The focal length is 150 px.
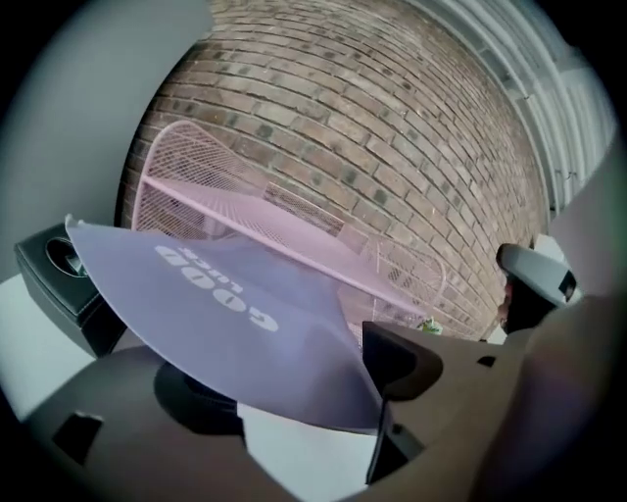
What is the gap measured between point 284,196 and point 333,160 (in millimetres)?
161

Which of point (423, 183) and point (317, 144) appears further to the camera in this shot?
point (423, 183)

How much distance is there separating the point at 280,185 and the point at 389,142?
0.334 m

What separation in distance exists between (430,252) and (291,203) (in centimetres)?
49.3

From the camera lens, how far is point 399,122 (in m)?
0.321

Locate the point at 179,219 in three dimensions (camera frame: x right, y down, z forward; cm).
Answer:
(-40.9, -9.4, 36.0)

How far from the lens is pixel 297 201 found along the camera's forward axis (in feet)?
1.228

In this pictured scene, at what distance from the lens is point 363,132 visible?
331 mm

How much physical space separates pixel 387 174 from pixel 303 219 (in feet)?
0.892

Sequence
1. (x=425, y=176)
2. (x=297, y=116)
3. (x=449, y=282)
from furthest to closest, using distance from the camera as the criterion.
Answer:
1. (x=449, y=282)
2. (x=425, y=176)
3. (x=297, y=116)

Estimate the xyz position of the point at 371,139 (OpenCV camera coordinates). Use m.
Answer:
(0.163, -0.304, 0.337)

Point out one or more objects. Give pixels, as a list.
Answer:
- lavender notebook (225, 304)
- pink wire-mesh desk organizer (245, 206)
- black box (59, 270)

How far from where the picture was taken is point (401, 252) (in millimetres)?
430

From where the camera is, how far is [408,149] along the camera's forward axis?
0.346m

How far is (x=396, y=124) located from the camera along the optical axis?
32.3 cm

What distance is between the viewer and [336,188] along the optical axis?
1.219 ft

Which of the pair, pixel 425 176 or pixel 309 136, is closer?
pixel 309 136

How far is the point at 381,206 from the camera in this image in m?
0.390
